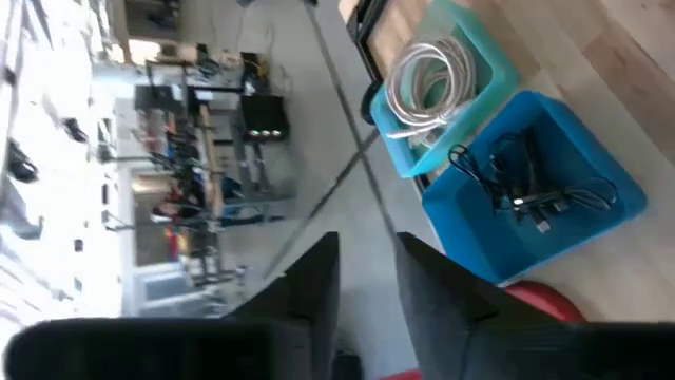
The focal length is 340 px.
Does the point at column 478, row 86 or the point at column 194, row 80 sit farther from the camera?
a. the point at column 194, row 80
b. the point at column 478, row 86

a

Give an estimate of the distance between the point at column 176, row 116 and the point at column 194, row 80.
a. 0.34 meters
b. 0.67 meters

b

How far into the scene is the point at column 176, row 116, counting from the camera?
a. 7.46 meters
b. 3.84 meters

b

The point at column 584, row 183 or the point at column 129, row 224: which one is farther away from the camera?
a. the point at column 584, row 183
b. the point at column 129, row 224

b

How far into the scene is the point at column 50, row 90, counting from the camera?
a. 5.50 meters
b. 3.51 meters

b

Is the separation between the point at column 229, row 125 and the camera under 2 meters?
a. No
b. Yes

a

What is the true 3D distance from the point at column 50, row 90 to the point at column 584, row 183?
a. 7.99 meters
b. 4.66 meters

b

